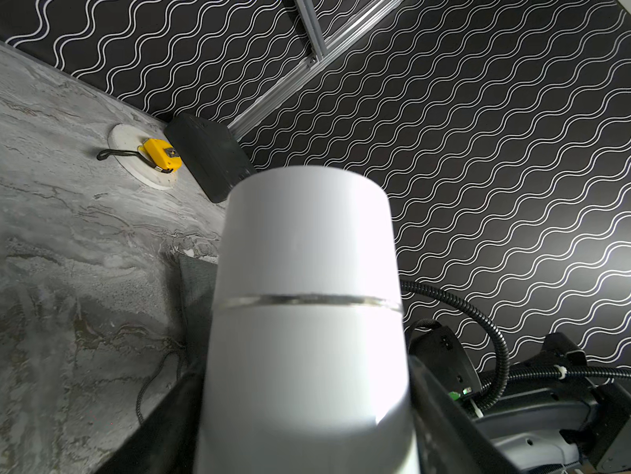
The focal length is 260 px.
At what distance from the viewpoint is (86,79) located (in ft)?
1.39

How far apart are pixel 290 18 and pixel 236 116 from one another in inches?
11.13

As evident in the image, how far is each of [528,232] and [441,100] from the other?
1.167 ft

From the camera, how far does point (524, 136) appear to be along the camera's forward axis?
0.61m

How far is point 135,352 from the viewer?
0.940 feet

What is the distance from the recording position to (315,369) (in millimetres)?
66

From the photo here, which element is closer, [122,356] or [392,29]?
[122,356]

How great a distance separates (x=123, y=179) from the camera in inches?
15.34

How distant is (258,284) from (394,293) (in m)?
0.04

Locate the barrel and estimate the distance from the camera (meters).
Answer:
(304,247), 0.072 meters

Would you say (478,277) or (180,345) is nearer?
(180,345)

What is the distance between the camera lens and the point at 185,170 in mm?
556

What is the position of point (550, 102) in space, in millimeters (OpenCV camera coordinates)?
(531, -286, 599)

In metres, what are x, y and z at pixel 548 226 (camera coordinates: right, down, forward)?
(0.523, -0.024, 0.608)

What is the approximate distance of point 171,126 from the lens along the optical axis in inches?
21.42

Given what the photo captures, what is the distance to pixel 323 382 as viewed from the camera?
0.07 m

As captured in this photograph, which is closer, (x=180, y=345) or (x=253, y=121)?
(x=180, y=345)

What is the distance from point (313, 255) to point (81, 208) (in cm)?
36.8
